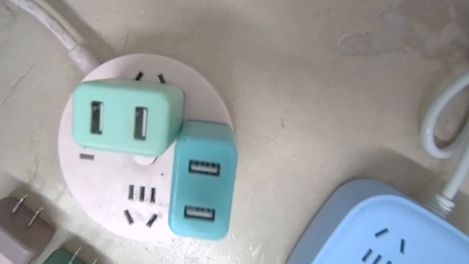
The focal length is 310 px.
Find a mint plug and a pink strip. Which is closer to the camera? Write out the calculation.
Mint plug: at (122, 117), depth ≈ 12.1 cm
Pink strip: at (99, 180), depth ≈ 17.5 cm
Depths: 12.1 < 17.5
Closer to the camera: mint plug
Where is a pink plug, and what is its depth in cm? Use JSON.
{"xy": [2, 248], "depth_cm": 18.8}
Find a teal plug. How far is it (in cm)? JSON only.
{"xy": [201, 180], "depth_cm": 12.3}
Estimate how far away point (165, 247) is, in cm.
21.0
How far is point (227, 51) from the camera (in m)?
0.19
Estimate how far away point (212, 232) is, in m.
0.13
